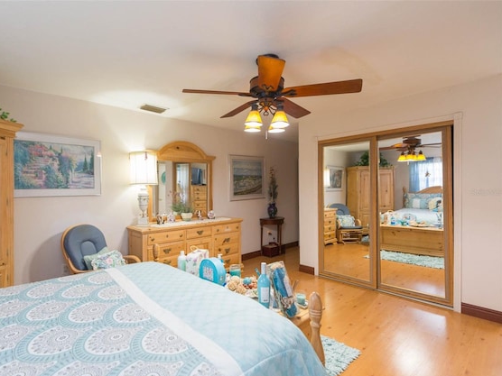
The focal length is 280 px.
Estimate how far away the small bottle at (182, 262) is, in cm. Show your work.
Endpoints: (182, 250), (181, 270)
Physical size ~ 16.0 cm
Size in pixels = sqrt((182 - 181)**2 + (270 - 250)**2) = 20 px
Distance from the camera = focal length * physical size / size in pixels = 280 * 16.0 / 20 = 224.0 cm
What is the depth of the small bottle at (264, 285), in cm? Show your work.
Endpoints: (264, 262), (264, 306)
Physical size ~ 27.7 cm
Size in pixels = 306 - 262 = 44 px
Distance from the camera = focal length * physical size / size in pixels = 280 * 27.7 / 44 = 176.3 cm
